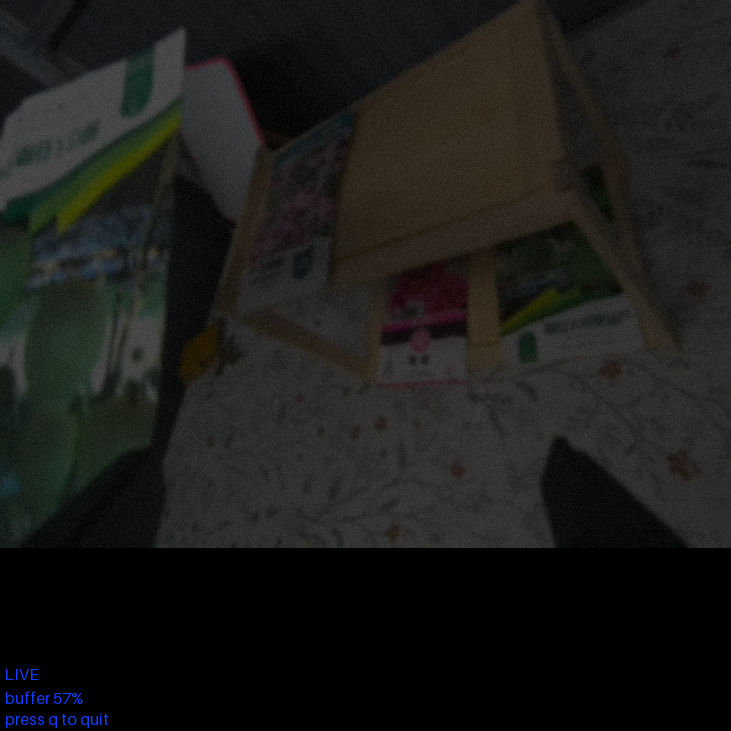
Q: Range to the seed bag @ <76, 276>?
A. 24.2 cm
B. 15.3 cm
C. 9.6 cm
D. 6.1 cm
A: B.
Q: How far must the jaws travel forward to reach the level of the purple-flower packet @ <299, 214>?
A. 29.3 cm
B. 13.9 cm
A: A.
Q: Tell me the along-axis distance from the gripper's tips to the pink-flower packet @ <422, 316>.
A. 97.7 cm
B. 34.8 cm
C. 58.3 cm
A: B.
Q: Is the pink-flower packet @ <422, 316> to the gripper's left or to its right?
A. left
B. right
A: B.
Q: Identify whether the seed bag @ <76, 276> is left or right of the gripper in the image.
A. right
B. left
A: B.
